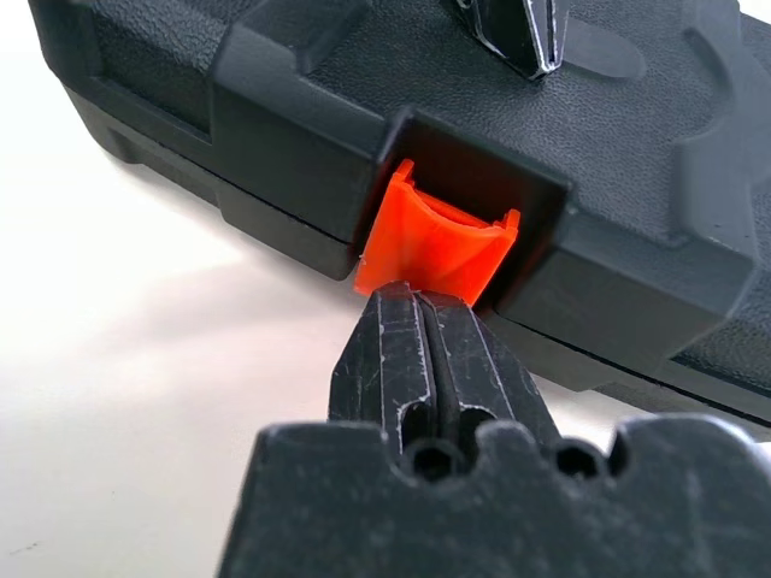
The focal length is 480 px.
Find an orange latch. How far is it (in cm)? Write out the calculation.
Pixel: (436, 242)
Edge pixels: (374, 221), (491, 277)
Span in the image = sqrt((491 - 374)^2 + (277 - 221)^2) = 130 px
True span ≈ 2.6 cm
Depth = focal length * true span / span in the image = 480 * 2.6 / 130 = 9.6 cm
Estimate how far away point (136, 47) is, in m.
0.097
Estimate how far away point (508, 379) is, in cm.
6.6
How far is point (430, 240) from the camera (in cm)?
9.1
